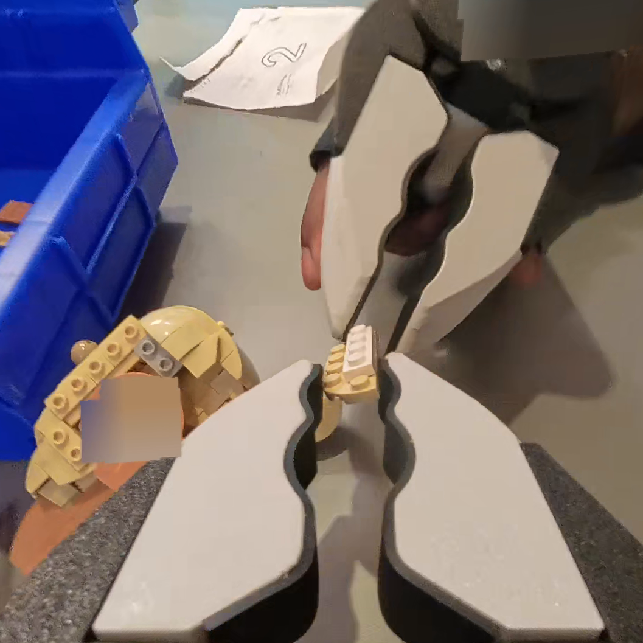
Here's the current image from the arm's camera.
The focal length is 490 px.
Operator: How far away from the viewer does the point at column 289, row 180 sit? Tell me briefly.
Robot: It's 358 mm away.
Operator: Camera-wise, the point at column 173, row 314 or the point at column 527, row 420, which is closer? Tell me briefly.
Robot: The point at column 173, row 314 is in front.
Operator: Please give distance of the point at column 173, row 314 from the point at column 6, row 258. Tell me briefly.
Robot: About 67 mm, straight-line.
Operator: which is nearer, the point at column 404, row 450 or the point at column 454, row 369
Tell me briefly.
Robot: The point at column 404, row 450 is in front.
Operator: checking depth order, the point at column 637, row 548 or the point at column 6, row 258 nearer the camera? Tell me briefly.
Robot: It looks like the point at column 637, row 548 is nearer.
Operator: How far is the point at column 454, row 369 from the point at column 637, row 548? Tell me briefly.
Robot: Best guess: 171 mm.
